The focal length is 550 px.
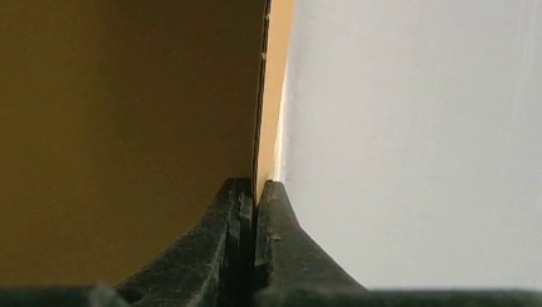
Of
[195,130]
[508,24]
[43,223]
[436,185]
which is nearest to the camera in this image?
[195,130]

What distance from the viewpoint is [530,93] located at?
20.58 inches

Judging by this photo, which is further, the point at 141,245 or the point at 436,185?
the point at 436,185

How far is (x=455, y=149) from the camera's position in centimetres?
57.0

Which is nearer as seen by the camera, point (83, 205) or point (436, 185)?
point (83, 205)

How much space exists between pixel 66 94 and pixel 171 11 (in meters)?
0.05

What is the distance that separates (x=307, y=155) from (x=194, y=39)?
0.49 meters

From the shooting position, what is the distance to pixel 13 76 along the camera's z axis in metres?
0.18

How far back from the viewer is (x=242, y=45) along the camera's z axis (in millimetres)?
149

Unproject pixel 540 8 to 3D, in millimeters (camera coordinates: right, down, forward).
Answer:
(250, -135, 494)

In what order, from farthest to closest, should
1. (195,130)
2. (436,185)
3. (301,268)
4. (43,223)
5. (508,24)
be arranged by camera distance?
(436,185) > (508,24) > (43,223) > (195,130) > (301,268)

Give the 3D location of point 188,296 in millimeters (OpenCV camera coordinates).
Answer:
(-11, 19, 72)

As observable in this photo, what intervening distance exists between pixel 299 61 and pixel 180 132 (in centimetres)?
46.0

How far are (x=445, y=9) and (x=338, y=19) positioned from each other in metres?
0.11

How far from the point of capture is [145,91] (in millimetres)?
163

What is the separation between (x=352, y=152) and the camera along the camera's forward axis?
61.8cm

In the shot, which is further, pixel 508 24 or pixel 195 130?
pixel 508 24

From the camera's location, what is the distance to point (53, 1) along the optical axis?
168 millimetres

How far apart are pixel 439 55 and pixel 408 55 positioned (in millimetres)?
31

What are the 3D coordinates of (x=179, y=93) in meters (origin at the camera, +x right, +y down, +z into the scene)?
(-0.027, -0.018, 0.159)

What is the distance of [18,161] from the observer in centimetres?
18.3

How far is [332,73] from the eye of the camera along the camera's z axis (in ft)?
1.96

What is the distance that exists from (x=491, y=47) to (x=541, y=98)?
0.227 feet
